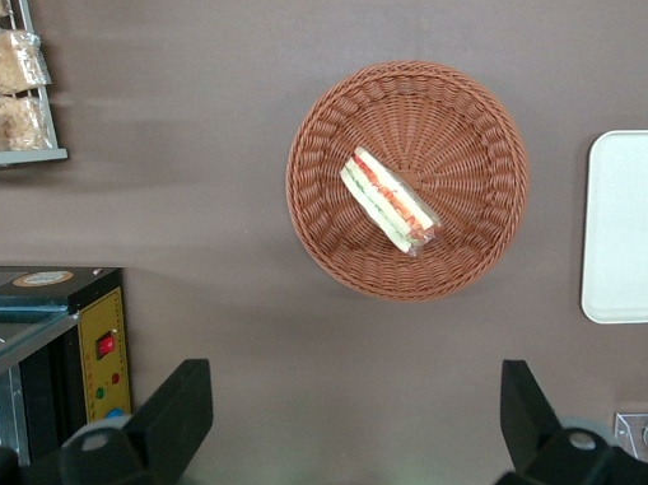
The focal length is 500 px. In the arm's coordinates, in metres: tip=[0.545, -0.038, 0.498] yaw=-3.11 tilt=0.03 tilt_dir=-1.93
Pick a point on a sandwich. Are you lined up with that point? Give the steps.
Sandwich: pixel (388, 204)
Where the gripper would land: (380, 205)
Error right in the image ~ 0.010 m
Error up in the image ~ 0.002 m
Image right, in the arm's axes = (cos(yaw), sin(yaw)) = (cos(-3.11), sin(-3.11)) = (-1.000, -0.032)
Image up, in the arm's axes = (-sin(yaw), cos(yaw)) = (0.032, -1.000)
Move = error right * image right + error up * image up = 0.010 * (-1.000, -0.032) + 0.002 * (0.032, -1.000) = (-0.010, -0.002) m
New position = tip + move = (0.545, -0.038) + (-0.010, -0.002) = (0.535, -0.040) m
Distance to move = sqrt((-0.010)**2 + (-0.002)**2) = 0.010 m
Lined up (within 0.02 m)? 0.010 < 0.02, so yes
